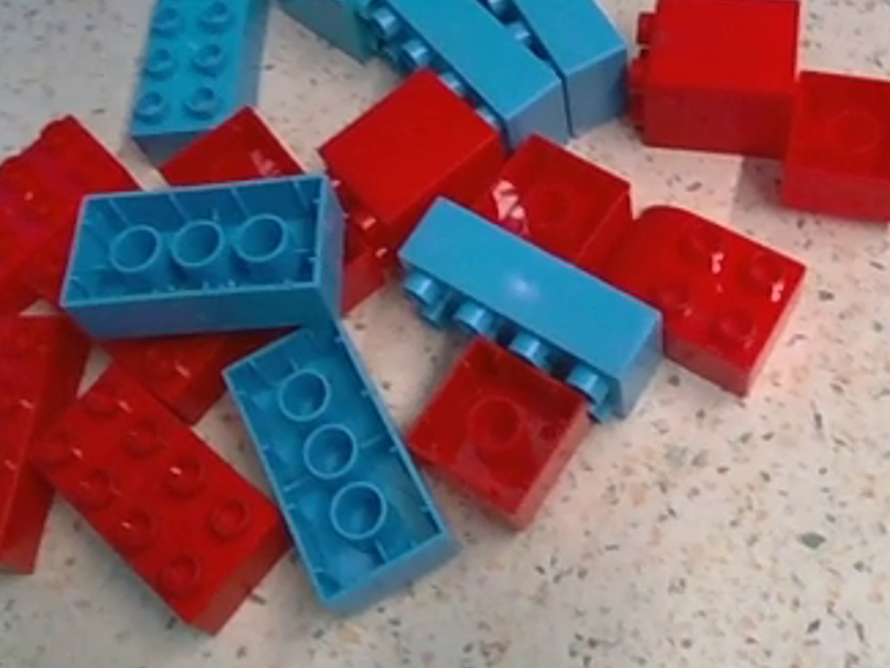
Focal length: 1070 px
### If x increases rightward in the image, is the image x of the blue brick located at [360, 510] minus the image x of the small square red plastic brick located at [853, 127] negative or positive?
negative

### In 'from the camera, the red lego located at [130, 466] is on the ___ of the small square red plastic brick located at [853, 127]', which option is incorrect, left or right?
right

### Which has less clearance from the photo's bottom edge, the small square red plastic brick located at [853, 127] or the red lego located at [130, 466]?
the red lego

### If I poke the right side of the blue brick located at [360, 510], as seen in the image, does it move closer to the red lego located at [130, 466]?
yes

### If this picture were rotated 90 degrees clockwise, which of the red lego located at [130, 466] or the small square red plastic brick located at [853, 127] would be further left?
the red lego

